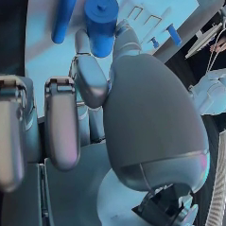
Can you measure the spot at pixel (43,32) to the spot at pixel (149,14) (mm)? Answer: roughly 135 millimetres
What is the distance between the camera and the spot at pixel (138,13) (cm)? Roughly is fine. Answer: roughly 14 centimetres
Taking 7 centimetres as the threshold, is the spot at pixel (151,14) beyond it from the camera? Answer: yes
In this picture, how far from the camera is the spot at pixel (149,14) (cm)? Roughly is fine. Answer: roughly 14 centimetres
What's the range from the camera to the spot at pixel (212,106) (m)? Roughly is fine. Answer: roughly 0.31 metres
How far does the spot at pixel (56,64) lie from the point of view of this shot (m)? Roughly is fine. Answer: roughly 0.16 metres
